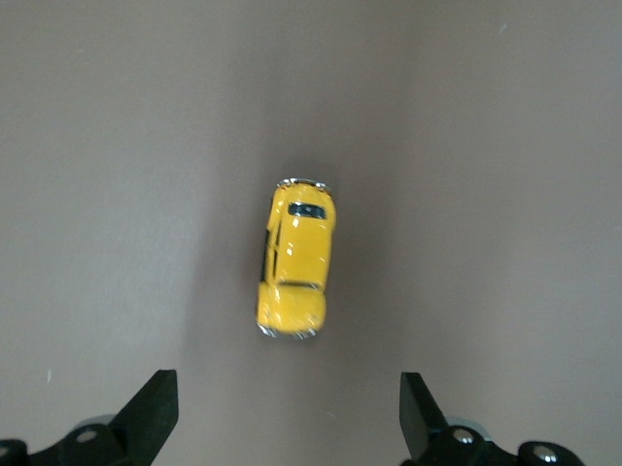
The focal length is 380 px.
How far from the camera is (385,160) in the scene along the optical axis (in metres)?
0.295

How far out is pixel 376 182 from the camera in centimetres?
29.4

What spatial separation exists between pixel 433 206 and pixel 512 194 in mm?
76

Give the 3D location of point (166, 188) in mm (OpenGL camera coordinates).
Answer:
(-102, 34, -261)

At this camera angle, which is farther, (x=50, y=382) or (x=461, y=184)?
(x=461, y=184)

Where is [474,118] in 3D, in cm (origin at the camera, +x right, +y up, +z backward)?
(13.4, 9.9, -31.2)

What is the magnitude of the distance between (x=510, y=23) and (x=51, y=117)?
362mm

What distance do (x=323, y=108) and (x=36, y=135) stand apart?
19.4 cm

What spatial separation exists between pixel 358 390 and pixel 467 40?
29.9cm

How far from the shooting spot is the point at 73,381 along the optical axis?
250mm

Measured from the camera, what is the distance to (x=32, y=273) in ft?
0.800

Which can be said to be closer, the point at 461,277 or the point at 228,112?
the point at 228,112

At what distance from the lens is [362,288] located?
294 millimetres

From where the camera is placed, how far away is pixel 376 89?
0.960ft

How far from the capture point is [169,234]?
0.262 m

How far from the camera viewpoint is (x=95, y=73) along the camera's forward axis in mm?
249

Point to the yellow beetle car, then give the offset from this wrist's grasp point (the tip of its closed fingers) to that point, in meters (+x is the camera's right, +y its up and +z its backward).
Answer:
(294, 258), offset (-0.002, 0.049, -0.074)

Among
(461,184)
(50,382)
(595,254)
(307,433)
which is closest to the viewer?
(50,382)
